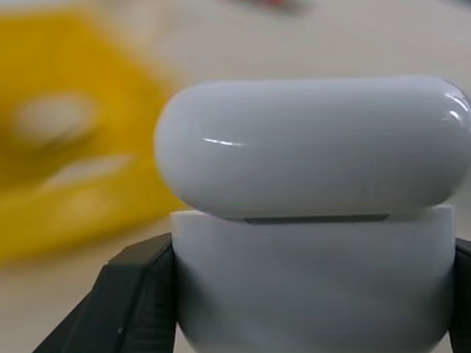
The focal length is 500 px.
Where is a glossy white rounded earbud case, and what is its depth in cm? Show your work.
Pixel: (315, 246)
Endpoints: (174, 230), (453, 220)
Size in the image = sqrt((453 - 174)**2 + (230 - 220)**2) = 279 px
Actual size ~ 4.9 cm
Distance = focal length * actual size / size in the image = 500 * 4.9 / 279 = 8.8 cm
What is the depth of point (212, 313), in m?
0.09
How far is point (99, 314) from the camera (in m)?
0.07
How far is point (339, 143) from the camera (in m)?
0.08
